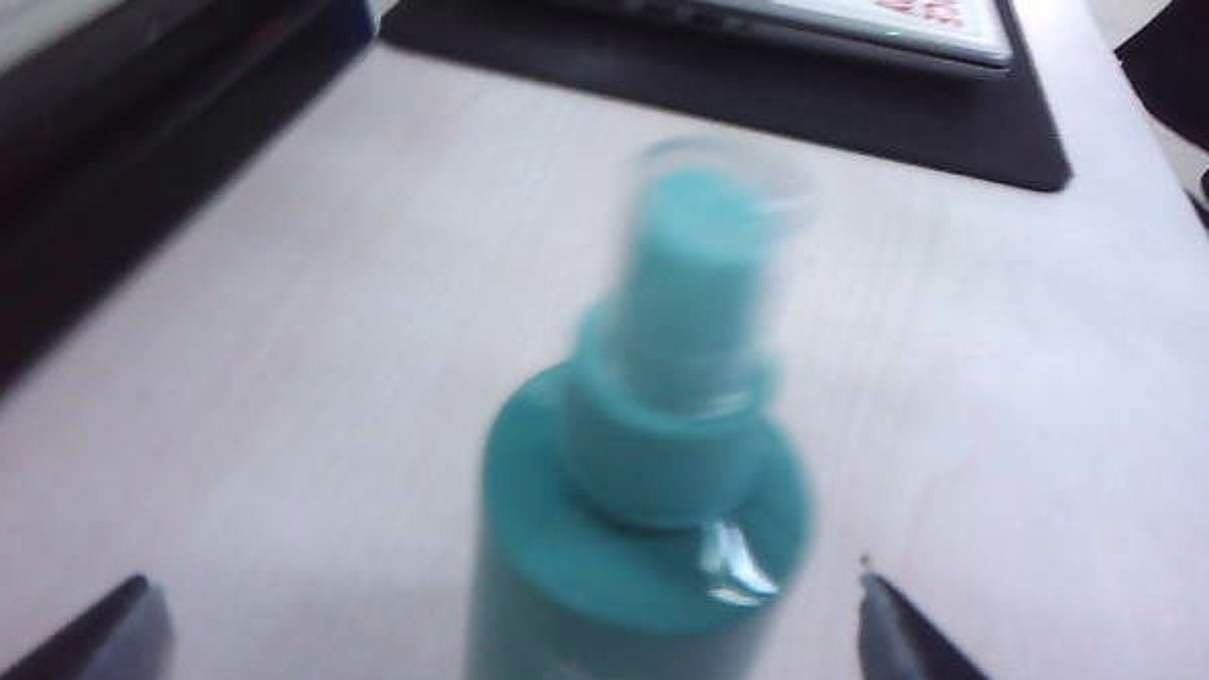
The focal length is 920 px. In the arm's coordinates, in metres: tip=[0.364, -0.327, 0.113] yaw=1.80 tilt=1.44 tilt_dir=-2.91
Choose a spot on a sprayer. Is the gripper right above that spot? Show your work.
Sprayer: at (638, 556)
Where the gripper would land: below the image
Offset right in the image ≈ 0.016 m
Offset up in the image ≈ 0.014 m
Image right, in the arm's axes = (cos(yaw), sin(yaw)) = (cos(1.80), sin(1.80)) = (-0.227, 0.974)
Image up, in the arm's axes = (-sin(yaw), cos(yaw)) = (-0.974, -0.227)
Move = offset right × image right + offset up × image up = 0.016 × (-0.227, 0.974) + 0.014 × (-0.974, -0.227) = (-0.017, 0.012) m
New position = tip + move = (0.364, -0.327) + (-0.017, 0.012) = (0.347, -0.315) m
Length of the move = √((-0.017)² + 0.012²) = 0.021 m
Lined up (within 0.02 m)? 0.021 ≥ 0.02, so no
